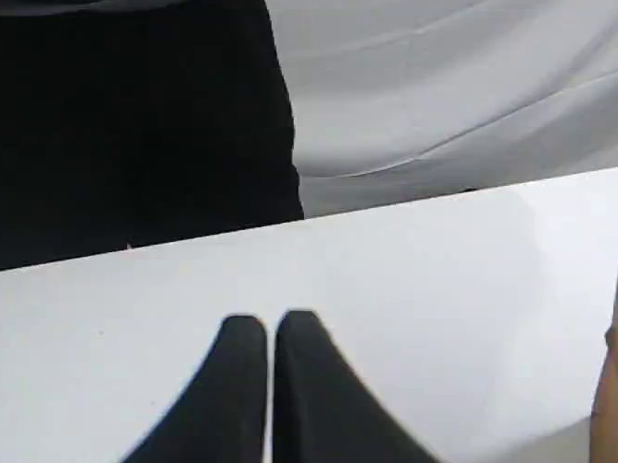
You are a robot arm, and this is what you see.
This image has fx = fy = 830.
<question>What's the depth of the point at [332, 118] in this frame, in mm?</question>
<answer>Around 1386 mm.</answer>
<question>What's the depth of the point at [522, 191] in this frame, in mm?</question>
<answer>Around 750 mm.</answer>
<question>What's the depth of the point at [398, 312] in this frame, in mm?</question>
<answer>Around 620 mm.</answer>
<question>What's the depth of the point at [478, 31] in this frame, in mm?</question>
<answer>Around 1386 mm.</answer>
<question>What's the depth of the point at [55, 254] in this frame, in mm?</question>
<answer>Around 751 mm.</answer>
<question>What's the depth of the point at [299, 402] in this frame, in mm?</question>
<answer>Around 91 mm.</answer>
